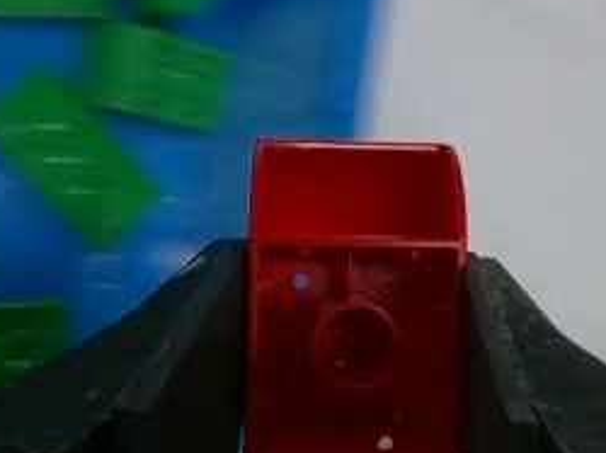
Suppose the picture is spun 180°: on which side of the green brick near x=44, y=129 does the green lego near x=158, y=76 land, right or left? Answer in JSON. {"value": "left"}
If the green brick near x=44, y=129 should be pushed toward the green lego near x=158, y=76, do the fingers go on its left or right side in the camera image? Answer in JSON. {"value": "left"}
